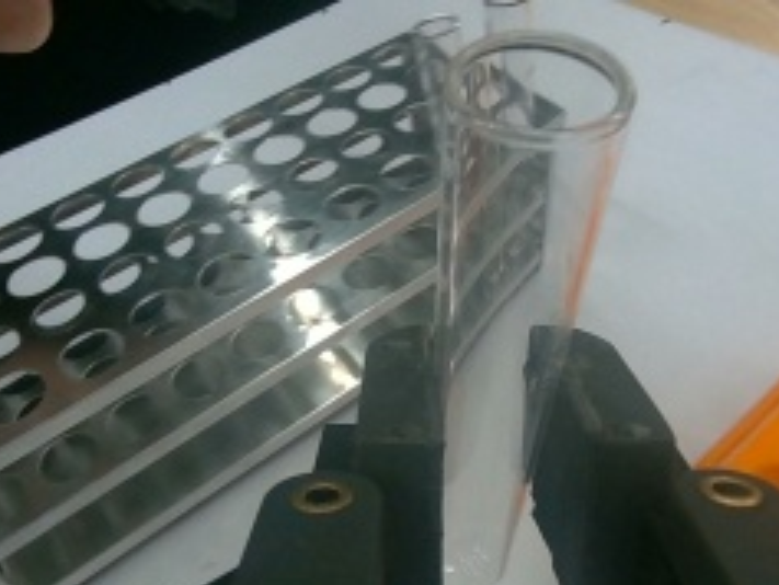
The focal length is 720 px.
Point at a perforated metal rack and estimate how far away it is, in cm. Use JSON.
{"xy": [77, 369], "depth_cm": 20.1}
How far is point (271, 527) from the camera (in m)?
0.07
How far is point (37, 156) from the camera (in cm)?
41.3
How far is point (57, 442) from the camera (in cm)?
22.4
